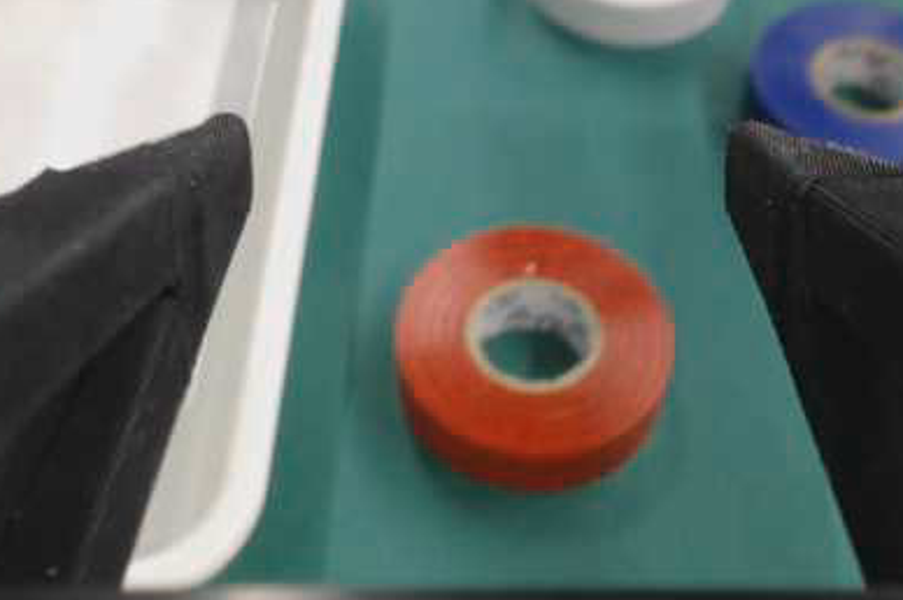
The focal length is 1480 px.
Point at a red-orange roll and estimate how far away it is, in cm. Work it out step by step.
Position in the image: (531, 436)
Opposite edges: (396, 358), (671, 358)
Span in pixels = 671 - 396 = 275 px
Real span ~ 7.3 cm
Distance = focal length * real span / span in pixels = 1480 * 7.3 / 275 = 39.3 cm
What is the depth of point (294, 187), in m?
0.395
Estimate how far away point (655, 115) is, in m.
0.484
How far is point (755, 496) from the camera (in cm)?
38.6
